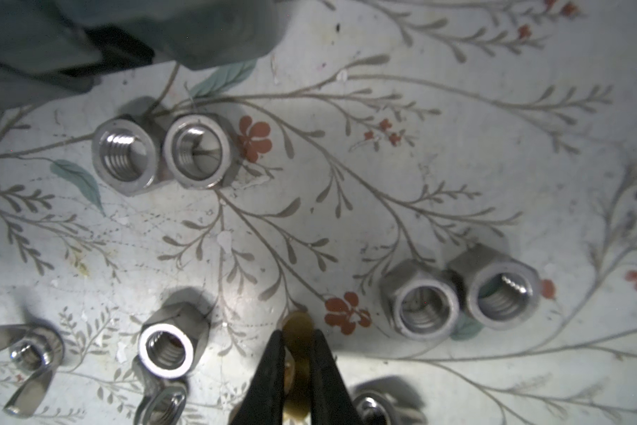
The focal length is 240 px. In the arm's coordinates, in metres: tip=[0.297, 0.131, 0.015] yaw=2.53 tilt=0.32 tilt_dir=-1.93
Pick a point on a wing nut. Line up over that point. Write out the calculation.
Wing nut: pixel (26, 364)
Where the gripper would land: (295, 338)
Gap right in the image: about -0.125 m
Gap up in the image: about -0.019 m
Image right, in the arm's axes = (cos(yaw), sin(yaw)) = (cos(2.53), sin(2.53)) = (-0.819, 0.574)
Image up, in the arm's axes = (-sin(yaw), cos(yaw)) = (-0.574, -0.819)
Move = gap right * image right + gap up * image up = -0.125 * (-0.819, 0.574) + (-0.019) * (-0.574, -0.819) = (0.113, -0.056) m
Goal = tip + move = (0.297, 0.131) + (0.113, -0.056) = (0.410, 0.075) m
Length of the move = sqrt(0.113^2 + (-0.056)^2) = 0.126 m
Already lined up (within 0.02 m)? 0.126 >= 0.02, so no
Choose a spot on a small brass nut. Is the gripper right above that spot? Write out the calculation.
Small brass nut: pixel (297, 326)
Where the gripper would land: (295, 338)
Gap right in the image: about 0.000 m
Gap up in the image: about 0.004 m
Image right, in the arm's axes = (cos(yaw), sin(yaw)) = (cos(2.53), sin(2.53)) = (-0.819, 0.574)
Image up, in the arm's axes = (-sin(yaw), cos(yaw)) = (-0.574, -0.819)
Move = gap right * image right + gap up * image up = 0.000 * (-0.819, 0.574) + 0.004 * (-0.574, -0.819) = (-0.002, -0.003) m
Goal = tip + move = (0.297, 0.131) + (-0.002, -0.003) = (0.295, 0.128) m
Length of the move = sqrt((-0.002)^2 + (-0.003)^2) = 0.004 m
Lined up (within 0.02 m)? 0.004 < 0.02, so yes
